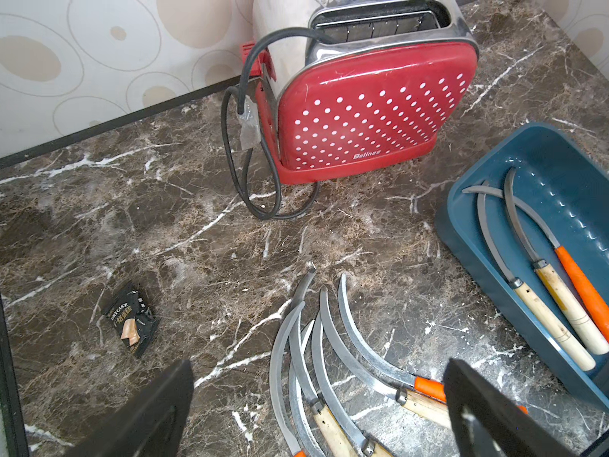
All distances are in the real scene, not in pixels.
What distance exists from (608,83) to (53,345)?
1.053 m

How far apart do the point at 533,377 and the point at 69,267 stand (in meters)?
0.668

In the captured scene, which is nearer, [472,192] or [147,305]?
[147,305]

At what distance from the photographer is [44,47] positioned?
35.6cm

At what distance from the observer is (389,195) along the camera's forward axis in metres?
0.415

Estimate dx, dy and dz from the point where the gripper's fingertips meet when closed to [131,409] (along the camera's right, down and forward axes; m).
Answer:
(-0.052, -0.005, -0.024)

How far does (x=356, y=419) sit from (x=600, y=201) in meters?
0.474

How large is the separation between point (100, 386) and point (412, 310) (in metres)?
0.422

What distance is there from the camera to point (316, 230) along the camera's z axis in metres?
0.398

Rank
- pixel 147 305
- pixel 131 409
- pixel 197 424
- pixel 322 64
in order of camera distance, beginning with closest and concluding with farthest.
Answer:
pixel 131 409 → pixel 322 64 → pixel 197 424 → pixel 147 305

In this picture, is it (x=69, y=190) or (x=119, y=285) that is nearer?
(x=119, y=285)

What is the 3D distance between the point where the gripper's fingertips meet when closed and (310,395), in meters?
0.279

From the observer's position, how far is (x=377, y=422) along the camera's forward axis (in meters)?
0.330

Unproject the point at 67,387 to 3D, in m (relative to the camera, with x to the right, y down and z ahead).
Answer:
(-0.294, 0.186, 0.339)

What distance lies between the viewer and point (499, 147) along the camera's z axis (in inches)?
14.08

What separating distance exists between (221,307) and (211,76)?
0.388 metres

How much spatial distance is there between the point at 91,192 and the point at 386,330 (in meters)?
0.482

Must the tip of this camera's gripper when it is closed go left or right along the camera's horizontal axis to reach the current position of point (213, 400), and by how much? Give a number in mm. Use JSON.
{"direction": "left", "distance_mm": 121}

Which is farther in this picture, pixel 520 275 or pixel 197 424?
pixel 520 275

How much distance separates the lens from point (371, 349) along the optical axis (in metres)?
0.353

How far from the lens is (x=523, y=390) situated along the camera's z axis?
0.339m

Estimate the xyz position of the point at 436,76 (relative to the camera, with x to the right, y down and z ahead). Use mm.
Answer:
(144, -154, 269)

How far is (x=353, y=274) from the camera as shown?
380 mm

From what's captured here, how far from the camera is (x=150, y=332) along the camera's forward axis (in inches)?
13.32

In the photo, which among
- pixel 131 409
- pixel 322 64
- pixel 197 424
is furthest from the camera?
pixel 197 424

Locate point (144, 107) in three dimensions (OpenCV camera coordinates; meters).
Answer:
(-0.284, -0.202, 0.476)

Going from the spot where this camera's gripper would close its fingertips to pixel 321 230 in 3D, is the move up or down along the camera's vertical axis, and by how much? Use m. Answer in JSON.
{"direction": "up", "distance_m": 0.048}
